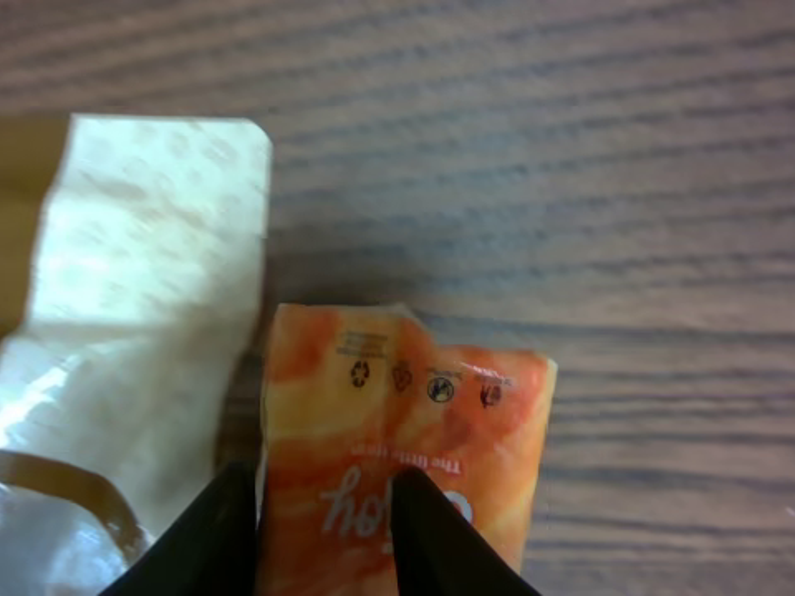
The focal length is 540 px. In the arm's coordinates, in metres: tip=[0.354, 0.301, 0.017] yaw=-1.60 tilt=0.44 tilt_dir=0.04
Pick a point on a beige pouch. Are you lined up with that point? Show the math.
Beige pouch: pixel (33, 254)
Spot straight below the gripper: (329, 492)
Offset right in the image ~ -0.058 m
Offset up in the image ~ 0.043 m
Image right, in the arm's axes = (cos(yaw), sin(yaw)) = (cos(-1.60), sin(-1.60)) = (-0.029, -1.000)
Image up, in the arm's axes = (-sin(yaw), cos(yaw)) = (1.000, -0.029)
Move = offset right * image right + offset up * image up = -0.058 * (-0.029, -1.000) + 0.043 * (1.000, -0.029) = (0.045, 0.057) m
Target = tip + move = (0.354, 0.301) + (0.045, 0.057) = (0.399, 0.358) m
Distance to move = sqrt(0.045**2 + 0.057**2) = 0.073 m
Lined up (within 0.02 m)? 0.073 >= 0.02, so no
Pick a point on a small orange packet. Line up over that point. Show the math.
Small orange packet: pixel (388, 403)
Spot straight below the gripper: (329, 492)
Offset right in the image ~ 0.009 m
Offset up in the image ~ 0.018 m
Image right, in the arm's axes = (cos(yaw), sin(yaw)) = (cos(-1.60), sin(-1.60)) = (-0.029, -1.000)
Image up, in the arm's axes = (-sin(yaw), cos(yaw)) = (1.000, -0.029)
Move = offset right * image right + offset up * image up = 0.009 * (-0.029, -1.000) + 0.018 * (1.000, -0.029) = (0.018, -0.010) m
Target = tip + move = (0.354, 0.301) + (0.018, -0.010) = (0.372, 0.291) m
Distance to move = sqrt(0.018**2 + (-0.010)**2) = 0.021 m
Lined up before moving (within 0.02 m)? 0.021 >= 0.02, so no
